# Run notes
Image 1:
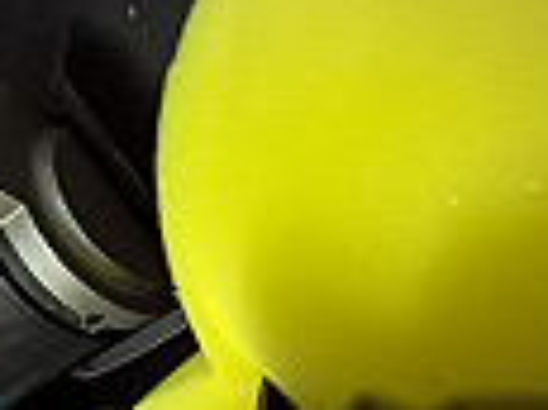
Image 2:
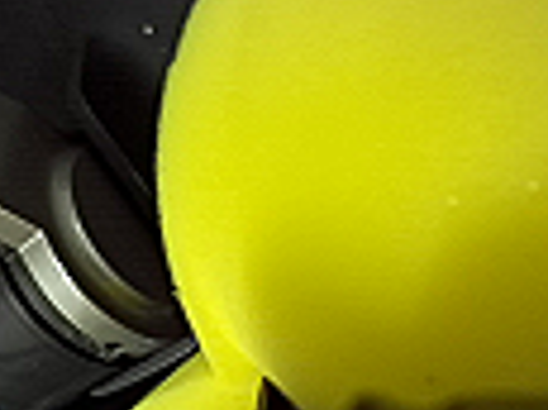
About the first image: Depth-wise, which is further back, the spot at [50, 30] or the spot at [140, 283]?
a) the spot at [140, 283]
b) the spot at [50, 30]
b) the spot at [50, 30]
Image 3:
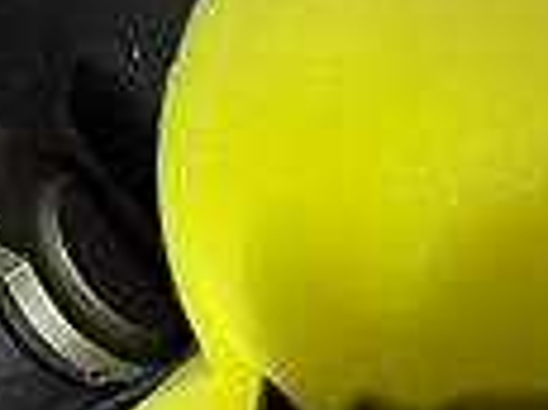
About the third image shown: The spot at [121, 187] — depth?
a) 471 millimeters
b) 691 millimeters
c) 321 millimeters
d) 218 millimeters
d) 218 millimeters
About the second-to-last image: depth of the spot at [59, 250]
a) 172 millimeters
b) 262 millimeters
a) 172 millimeters
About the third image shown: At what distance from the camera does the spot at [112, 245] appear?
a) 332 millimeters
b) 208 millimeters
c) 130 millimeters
b) 208 millimeters
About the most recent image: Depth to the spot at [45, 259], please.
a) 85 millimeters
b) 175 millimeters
b) 175 millimeters
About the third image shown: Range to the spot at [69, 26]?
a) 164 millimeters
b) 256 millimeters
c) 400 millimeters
b) 256 millimeters
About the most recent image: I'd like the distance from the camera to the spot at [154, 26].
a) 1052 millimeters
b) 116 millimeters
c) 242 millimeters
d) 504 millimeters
c) 242 millimeters
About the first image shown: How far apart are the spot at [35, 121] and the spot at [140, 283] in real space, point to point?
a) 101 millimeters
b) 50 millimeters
a) 101 millimeters
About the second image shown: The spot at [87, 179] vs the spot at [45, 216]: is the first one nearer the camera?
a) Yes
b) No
b) No
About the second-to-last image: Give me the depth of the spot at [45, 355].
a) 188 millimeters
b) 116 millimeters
a) 188 millimeters
